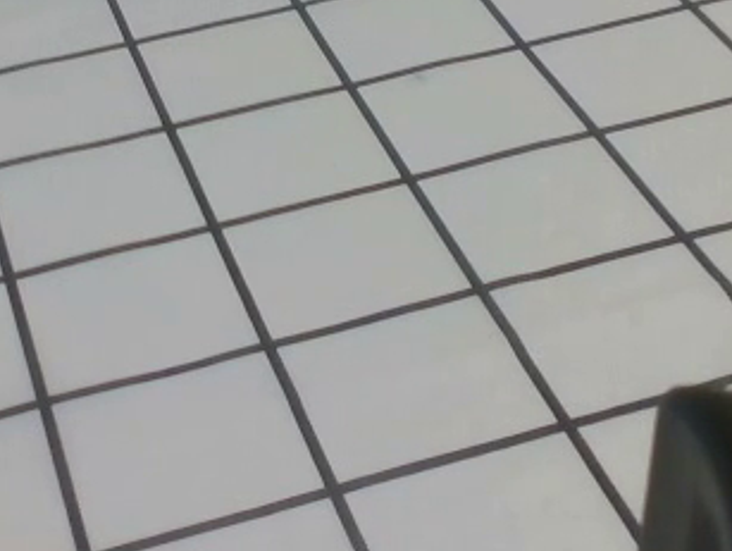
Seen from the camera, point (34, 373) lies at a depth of 29.2 centimeters.
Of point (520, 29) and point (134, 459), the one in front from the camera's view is point (134, 459).
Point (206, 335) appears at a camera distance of 29.8 centimeters.
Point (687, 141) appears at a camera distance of 33.9 centimeters.
